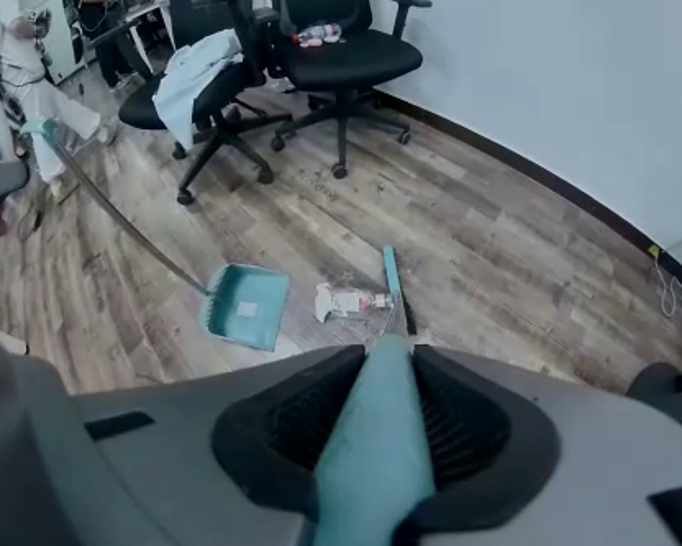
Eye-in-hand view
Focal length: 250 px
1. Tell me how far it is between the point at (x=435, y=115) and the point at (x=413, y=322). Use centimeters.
I'd say 104.6 centimeters.
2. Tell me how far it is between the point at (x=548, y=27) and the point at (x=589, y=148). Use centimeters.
I'd say 52.0 centimeters.
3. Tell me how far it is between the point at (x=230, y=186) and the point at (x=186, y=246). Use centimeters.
I'd say 32.8 centimeters.
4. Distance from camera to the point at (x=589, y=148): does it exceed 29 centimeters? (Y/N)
Y.
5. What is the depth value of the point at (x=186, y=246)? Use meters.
Looks like 0.959 meters.
